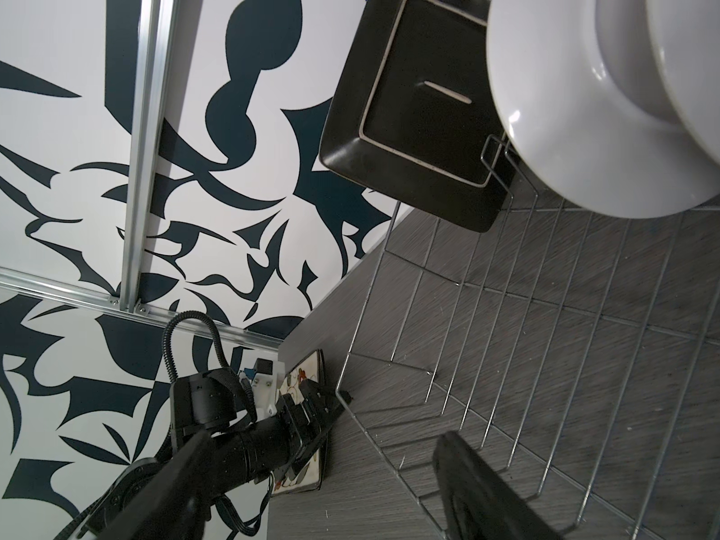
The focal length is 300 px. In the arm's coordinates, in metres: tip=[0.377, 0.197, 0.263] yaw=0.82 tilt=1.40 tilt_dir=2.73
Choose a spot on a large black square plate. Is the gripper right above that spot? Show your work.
Large black square plate: at (419, 107)
Spot straight below the gripper: (680, 498)
Offset right in the picture ≈ 0.031 m (as if seen from straight overhead; perspective puts the point's pixel left of the landing spot)
Offset up in the picture ≈ 0.285 m
Picture right, in the arm's axes = (cos(yaw), sin(yaw)) = (cos(0.82), sin(0.82)) = (0.682, 0.731)
Picture up, in the arm's axes = (-sin(yaw), cos(yaw)) = (-0.731, 0.682)
Move = offset right · picture right + offset up · picture up = 0.031 · (0.682, 0.731) + 0.285 · (-0.731, 0.682) = (-0.187, 0.217) m
New position = tip + move = (0.377, 0.197) + (-0.187, 0.217) = (0.190, 0.414) m
Distance to move = √((-0.187)² + 0.217²) = 0.286 m
Lined up (within 0.02 m)? 0.286 ≥ 0.02, so no
